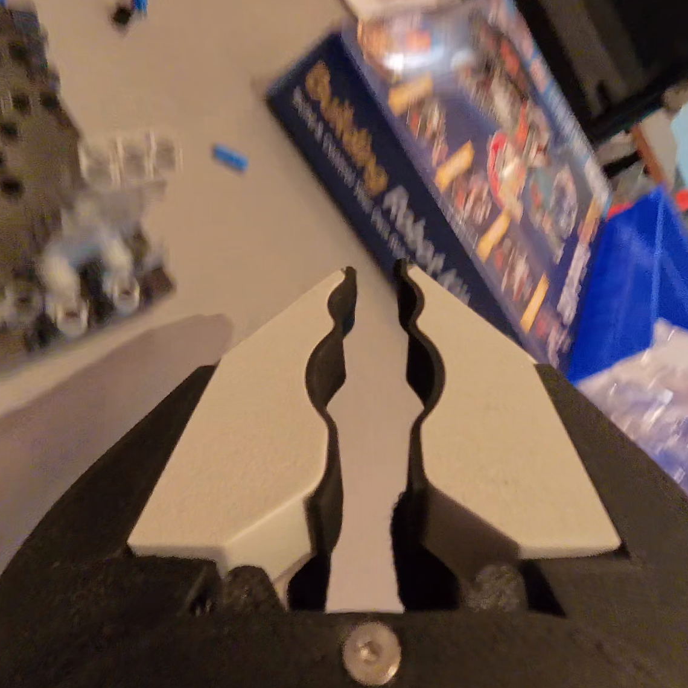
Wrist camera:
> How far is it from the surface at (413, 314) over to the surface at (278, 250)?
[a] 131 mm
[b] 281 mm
a
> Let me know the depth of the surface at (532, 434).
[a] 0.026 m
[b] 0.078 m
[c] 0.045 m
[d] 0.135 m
b
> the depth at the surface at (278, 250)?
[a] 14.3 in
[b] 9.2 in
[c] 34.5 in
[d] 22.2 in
b
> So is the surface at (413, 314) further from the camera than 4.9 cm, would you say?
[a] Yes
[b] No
a
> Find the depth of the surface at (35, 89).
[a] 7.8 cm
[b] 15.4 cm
b
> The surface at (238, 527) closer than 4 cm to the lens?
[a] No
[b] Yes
a
